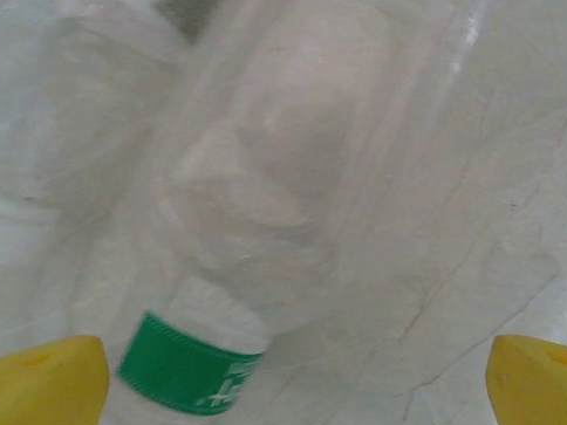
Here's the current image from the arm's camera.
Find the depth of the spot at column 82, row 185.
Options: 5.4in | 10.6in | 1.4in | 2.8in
5.4in
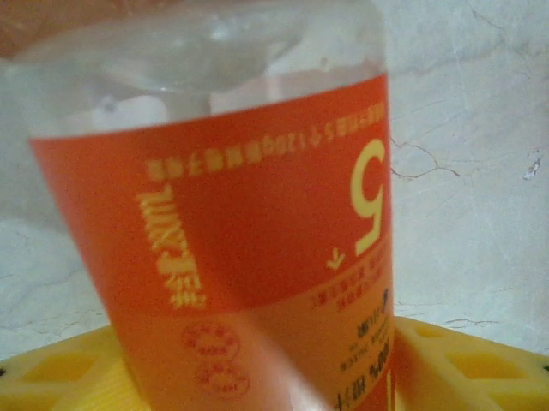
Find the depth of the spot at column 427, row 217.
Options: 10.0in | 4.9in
4.9in
